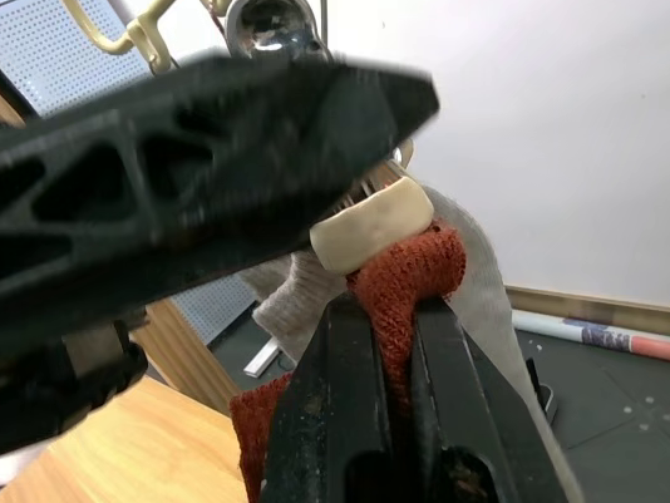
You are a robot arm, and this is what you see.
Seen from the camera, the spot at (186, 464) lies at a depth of 0.371 m.
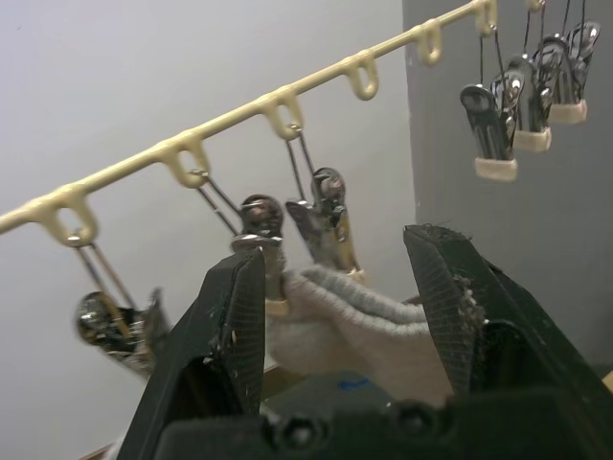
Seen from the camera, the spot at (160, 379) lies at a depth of 0.063 m.
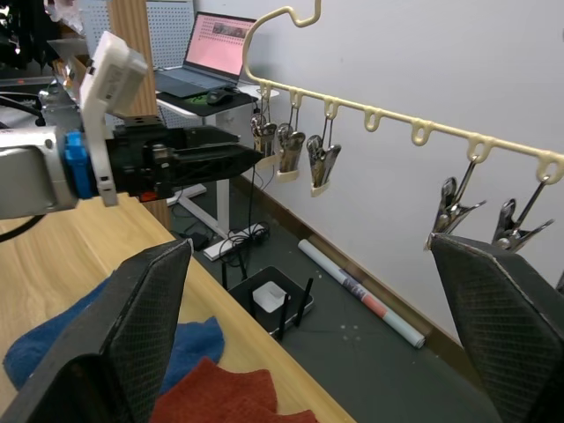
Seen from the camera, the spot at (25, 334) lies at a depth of 0.344 m.
